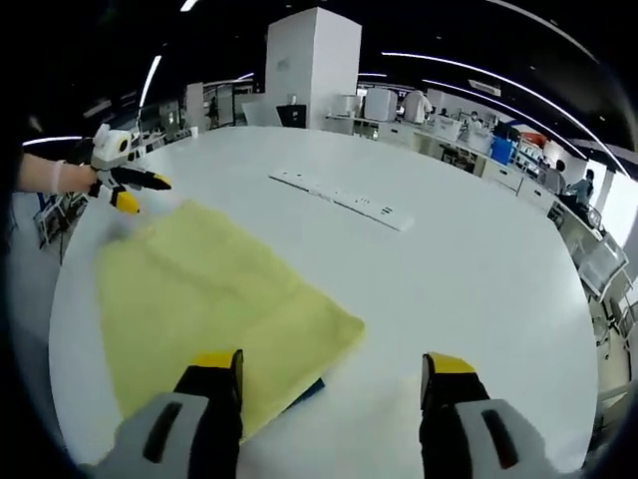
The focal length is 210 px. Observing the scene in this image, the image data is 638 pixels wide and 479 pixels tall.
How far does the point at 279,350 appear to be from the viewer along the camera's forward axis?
0.138 meters

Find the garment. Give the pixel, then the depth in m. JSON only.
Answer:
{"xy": [199, 294], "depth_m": 0.170}

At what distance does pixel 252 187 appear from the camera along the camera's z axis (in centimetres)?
36.5

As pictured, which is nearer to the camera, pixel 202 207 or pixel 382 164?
pixel 202 207

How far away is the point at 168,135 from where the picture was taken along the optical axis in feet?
11.391

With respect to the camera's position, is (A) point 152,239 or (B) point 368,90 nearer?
(A) point 152,239

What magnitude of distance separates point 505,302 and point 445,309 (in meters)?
0.098

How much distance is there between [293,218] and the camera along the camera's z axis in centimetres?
28.4

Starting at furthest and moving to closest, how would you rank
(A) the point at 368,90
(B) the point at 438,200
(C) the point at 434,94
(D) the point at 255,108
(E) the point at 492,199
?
(C) the point at 434,94
(A) the point at 368,90
(D) the point at 255,108
(E) the point at 492,199
(B) the point at 438,200

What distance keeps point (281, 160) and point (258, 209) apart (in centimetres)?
27.5

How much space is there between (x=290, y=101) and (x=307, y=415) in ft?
9.685

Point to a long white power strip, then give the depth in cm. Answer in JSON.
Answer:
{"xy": [344, 200], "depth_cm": 33.3}

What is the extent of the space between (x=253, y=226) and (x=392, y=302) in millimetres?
197

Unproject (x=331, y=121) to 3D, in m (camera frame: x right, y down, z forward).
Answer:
(0.015, -1.736, 2.327)

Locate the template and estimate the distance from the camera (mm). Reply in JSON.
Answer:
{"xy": [311, 388], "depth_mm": 122}

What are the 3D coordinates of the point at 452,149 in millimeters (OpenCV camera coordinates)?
(2271, -1989, 3094)

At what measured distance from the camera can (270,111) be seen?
5.038ft

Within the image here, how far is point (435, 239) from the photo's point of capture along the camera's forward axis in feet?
0.883

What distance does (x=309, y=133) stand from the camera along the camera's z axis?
87.3cm

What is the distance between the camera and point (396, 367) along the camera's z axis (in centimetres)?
13.8
